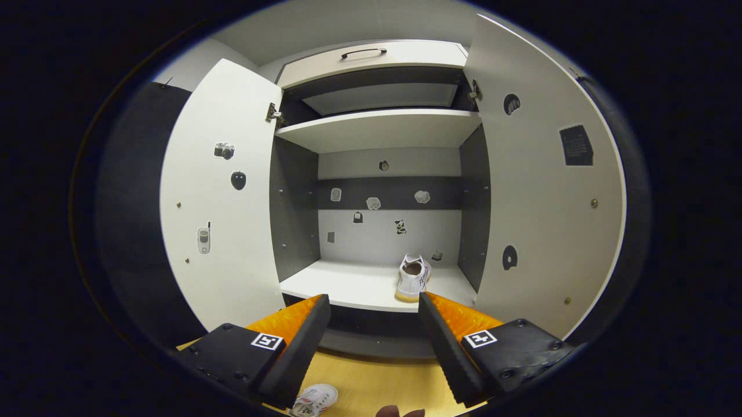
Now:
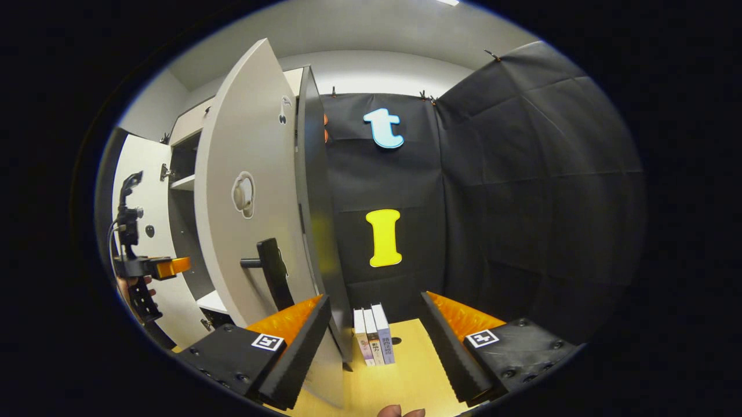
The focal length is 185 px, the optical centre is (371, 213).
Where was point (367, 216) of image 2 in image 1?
hidden
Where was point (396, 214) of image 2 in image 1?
hidden
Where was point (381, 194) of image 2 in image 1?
hidden
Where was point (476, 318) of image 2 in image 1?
on the gripper
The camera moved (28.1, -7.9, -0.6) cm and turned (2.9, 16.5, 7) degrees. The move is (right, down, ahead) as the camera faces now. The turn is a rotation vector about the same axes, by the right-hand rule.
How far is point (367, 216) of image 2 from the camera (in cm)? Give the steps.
Match in image 1: hidden, so can't triangulate
Estimated depth ≈ 93.1 cm
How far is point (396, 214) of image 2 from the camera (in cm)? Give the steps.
Match in image 1: hidden, so can't triangulate
Estimated depth ≈ 95.3 cm
